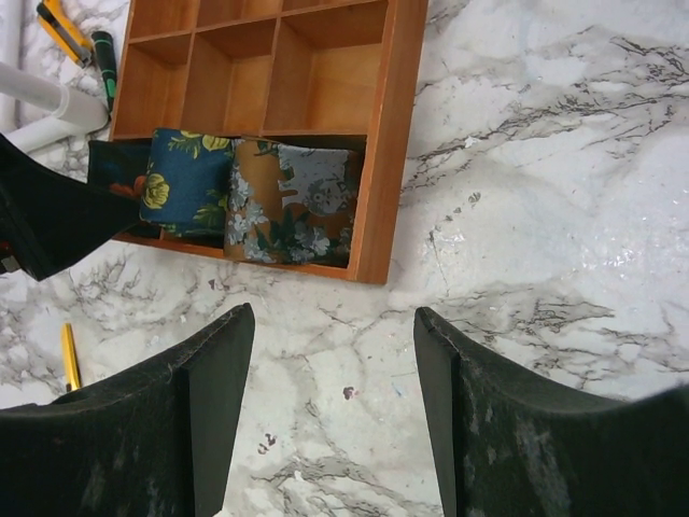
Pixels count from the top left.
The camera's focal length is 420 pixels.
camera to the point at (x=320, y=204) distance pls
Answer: 25.3 centimetres.
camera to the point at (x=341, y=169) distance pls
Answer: 24.8 centimetres.
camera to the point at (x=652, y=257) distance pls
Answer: 21.9 centimetres.
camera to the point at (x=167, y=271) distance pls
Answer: 38.9 centimetres.
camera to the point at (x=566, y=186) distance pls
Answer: 24.1 centimetres.
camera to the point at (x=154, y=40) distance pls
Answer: 35.1 centimetres.
